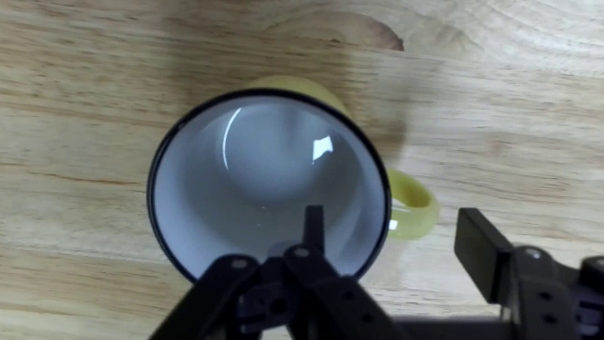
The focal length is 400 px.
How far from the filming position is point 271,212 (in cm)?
23.1

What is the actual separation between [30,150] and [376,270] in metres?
0.226

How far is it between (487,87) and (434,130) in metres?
0.037

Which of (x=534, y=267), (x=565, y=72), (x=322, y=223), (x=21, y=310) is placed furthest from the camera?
(x=21, y=310)

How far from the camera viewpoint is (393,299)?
27.6 cm

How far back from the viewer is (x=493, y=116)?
228 millimetres

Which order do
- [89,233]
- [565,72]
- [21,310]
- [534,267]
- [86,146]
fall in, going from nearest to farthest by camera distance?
[534,267] < [565,72] < [86,146] < [89,233] < [21,310]

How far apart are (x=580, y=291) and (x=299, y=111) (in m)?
0.156

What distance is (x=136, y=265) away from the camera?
27.2 centimetres

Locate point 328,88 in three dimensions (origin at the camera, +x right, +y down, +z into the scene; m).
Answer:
(0.015, -0.045, 0.225)

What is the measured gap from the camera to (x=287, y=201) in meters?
0.235

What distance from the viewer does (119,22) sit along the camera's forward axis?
0.218 m

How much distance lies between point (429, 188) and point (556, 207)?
83mm

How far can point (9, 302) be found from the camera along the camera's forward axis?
0.286 metres

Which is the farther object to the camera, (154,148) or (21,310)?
(21,310)

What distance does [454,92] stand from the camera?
22.4cm

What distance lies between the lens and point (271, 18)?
0.703ft

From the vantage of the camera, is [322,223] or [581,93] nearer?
[322,223]

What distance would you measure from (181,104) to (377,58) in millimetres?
112

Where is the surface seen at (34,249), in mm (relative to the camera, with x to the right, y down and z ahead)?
(-175, 52, 270)

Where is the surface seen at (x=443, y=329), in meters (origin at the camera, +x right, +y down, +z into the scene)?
(0.033, 0.037, 0.090)

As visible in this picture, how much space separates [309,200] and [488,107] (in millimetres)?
116
